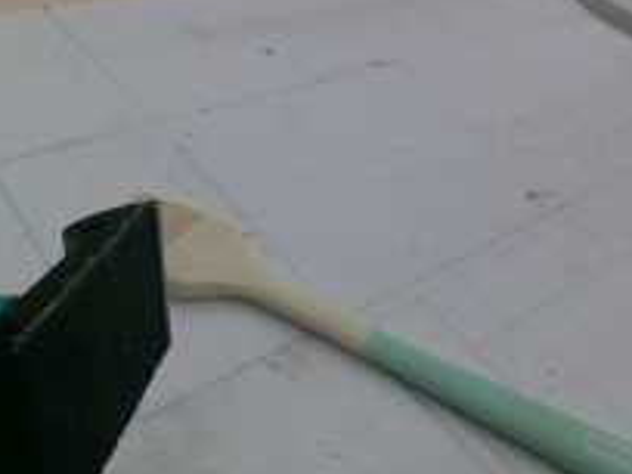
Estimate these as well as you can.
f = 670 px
> what depth is the brush near x=425, y=373 at
(Unit: centimeters)
Approximately 18.5 centimeters.
> Determine whether the surface at x=543, y=432 is positioned at a distance of less than 8.9 centimeters from the camera. Reply YES or NO.
NO.
> what depth is the surface at x=540, y=48 at
(Unit: centimeters)
Approximately 37.6 centimeters.
> I'm trying to figure out if the surface at x=453, y=391 or the surface at x=608, y=13 is closer to the camera. Which?
The surface at x=453, y=391.
> So how far is the surface at x=289, y=29 from the brush near x=425, y=373, in centimeters?
Approximately 23.7 centimeters.
